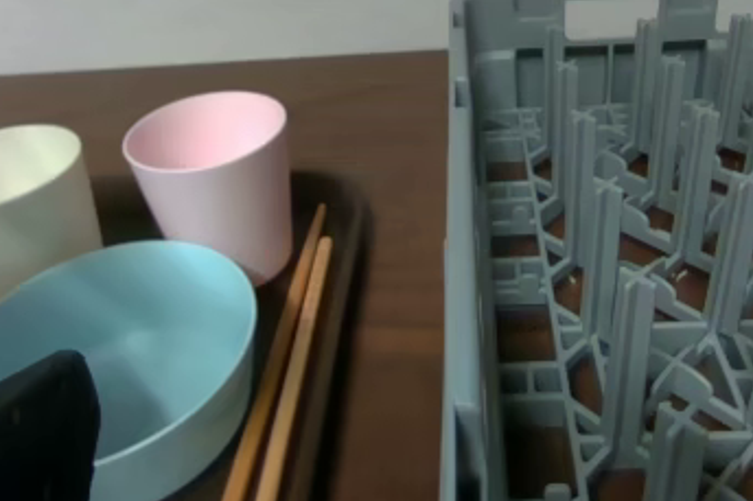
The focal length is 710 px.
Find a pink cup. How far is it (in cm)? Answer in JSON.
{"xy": [204, 145], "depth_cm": 37.5}
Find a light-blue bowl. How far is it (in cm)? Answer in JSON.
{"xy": [145, 305], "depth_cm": 33.4}
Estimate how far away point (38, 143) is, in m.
0.347
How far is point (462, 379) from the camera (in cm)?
18.1
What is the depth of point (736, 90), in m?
0.430
